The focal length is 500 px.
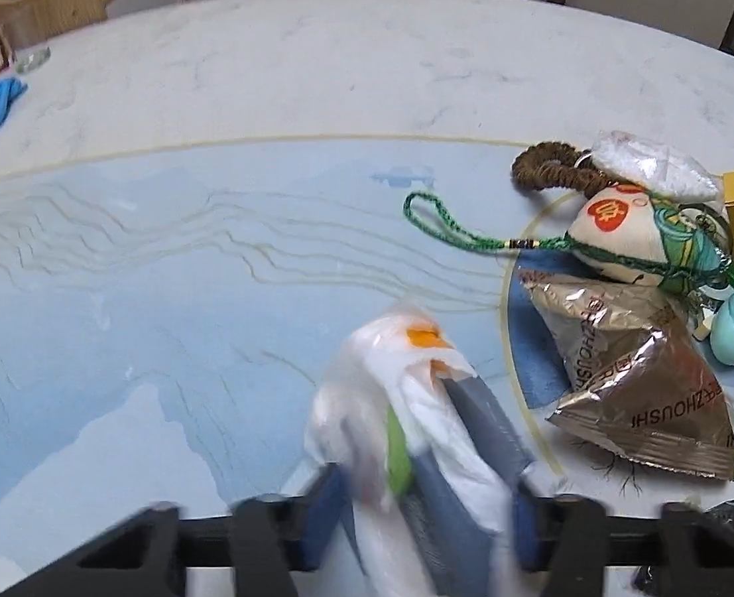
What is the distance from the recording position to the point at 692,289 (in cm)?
19.1

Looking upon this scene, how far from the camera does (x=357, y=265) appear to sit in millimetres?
239

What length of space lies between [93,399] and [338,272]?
13.1 cm

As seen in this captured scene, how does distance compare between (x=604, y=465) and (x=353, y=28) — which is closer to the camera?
(x=604, y=465)

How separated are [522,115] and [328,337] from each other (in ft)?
0.711

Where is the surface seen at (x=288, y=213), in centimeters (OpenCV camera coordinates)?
(-4.2, -4.6, 26.2)

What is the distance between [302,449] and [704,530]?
146 millimetres

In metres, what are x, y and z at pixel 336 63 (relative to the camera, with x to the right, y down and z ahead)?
(-0.028, -0.189, 0.368)

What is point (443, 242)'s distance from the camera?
0.809 ft

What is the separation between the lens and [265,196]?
0.892 ft

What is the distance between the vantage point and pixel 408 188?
272 millimetres

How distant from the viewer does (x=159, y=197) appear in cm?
27.9

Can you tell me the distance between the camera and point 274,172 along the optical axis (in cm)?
28.4

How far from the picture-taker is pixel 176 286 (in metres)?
0.237

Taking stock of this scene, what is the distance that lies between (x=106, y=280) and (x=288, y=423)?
0.136 meters

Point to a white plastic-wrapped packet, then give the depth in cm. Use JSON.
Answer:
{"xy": [418, 417], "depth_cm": 12.5}

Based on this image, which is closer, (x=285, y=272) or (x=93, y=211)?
(x=285, y=272)

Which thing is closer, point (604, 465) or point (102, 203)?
point (604, 465)
